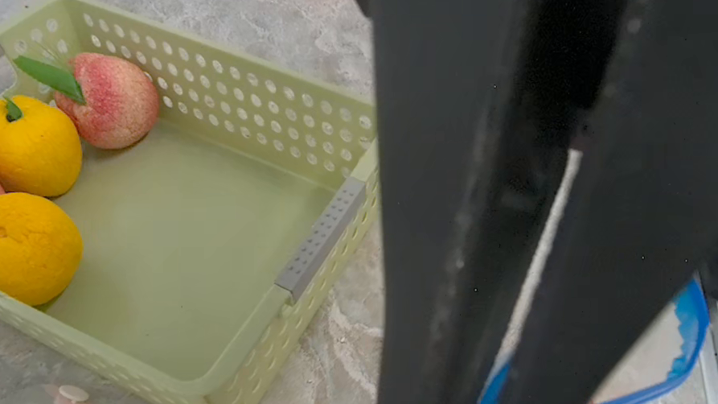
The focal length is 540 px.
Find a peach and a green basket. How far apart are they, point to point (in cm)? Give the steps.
Peach: at (117, 113), depth ≈ 39.2 cm
Green basket: at (225, 216), depth ≈ 39.4 cm
Offset across the image ≈ 10.4 cm
Depth offset = 39.4 - 39.2 = 0.2 cm
Straight-line distance = sqrt(offset across the image^2 + depth offset^2) = sqrt(10.4^2 + 0.2^2) = 10.4 cm
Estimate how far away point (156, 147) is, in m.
0.430
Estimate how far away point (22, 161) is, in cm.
36.2
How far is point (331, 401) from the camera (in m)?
0.320
